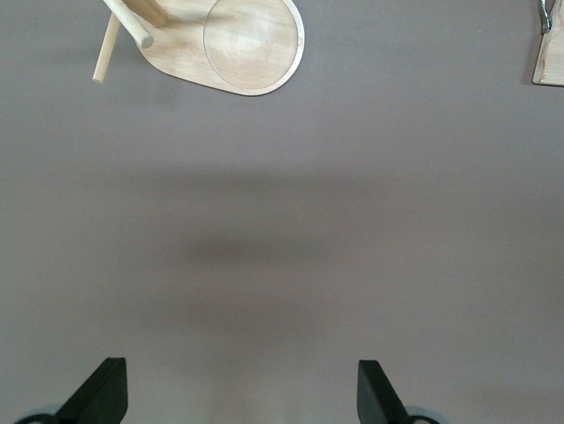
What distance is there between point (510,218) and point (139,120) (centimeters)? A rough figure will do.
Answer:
around 55 cm
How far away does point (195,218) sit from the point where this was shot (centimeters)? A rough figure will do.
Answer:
around 56 cm
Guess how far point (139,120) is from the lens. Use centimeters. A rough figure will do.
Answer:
around 52 cm
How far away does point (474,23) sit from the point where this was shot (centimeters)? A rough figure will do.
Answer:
around 51 cm
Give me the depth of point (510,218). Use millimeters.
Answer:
around 588 mm
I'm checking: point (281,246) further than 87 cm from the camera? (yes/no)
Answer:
no
